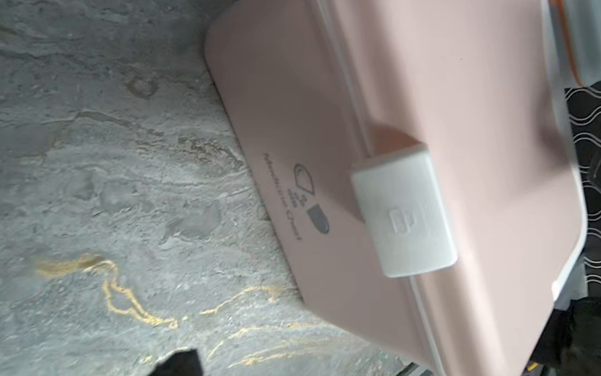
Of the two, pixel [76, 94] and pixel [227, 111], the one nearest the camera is pixel [76, 94].
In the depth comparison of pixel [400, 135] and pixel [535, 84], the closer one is pixel [400, 135].
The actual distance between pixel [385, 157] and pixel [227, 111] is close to 5.4 in.
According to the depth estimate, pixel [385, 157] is 5.7 in from the camera.
